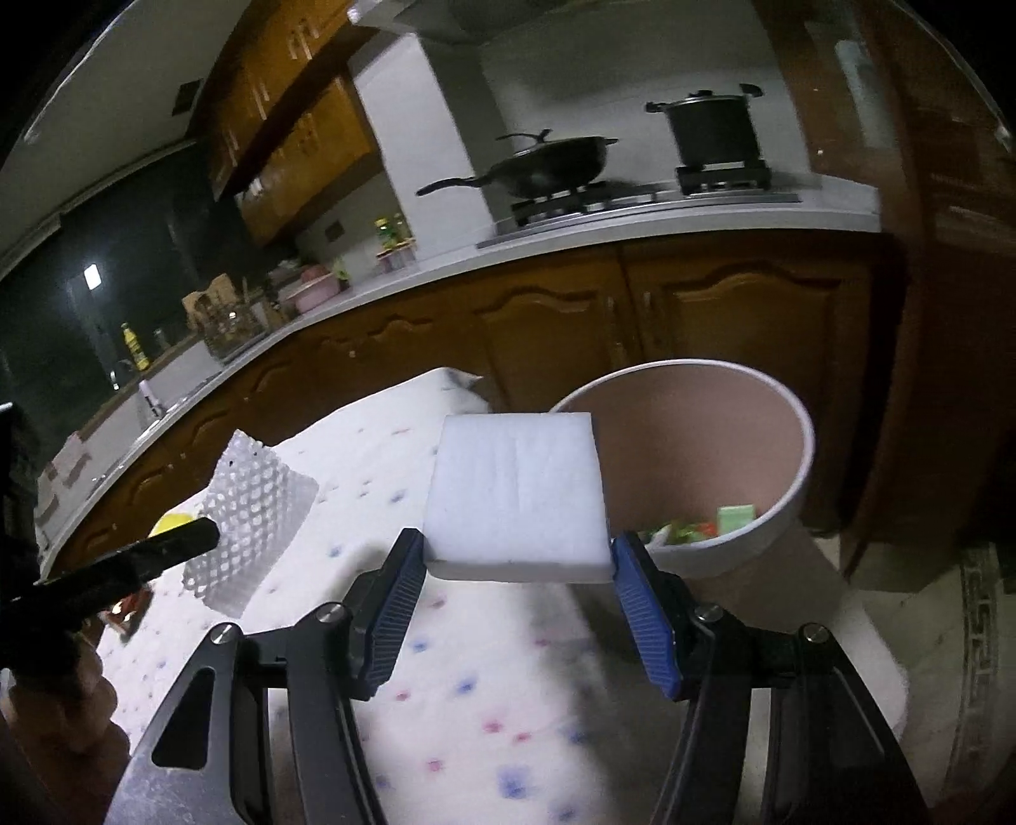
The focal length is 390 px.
Operator: Determine whether the black lidded wok or the dark stockpot is closer to the camera. Return JSON.
Robot: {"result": "dark stockpot"}
Operator: Estimate the flat white rectangular foam block's real width, not how big it looks in the image. Measure in centimeters. Return JSON.
Robot: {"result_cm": 5.8}
Operator: Tell me how far into the scene the flat white rectangular foam block sits, measured from the camera. Measure in centimeters. Return JSON.
Robot: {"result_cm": 12.5}
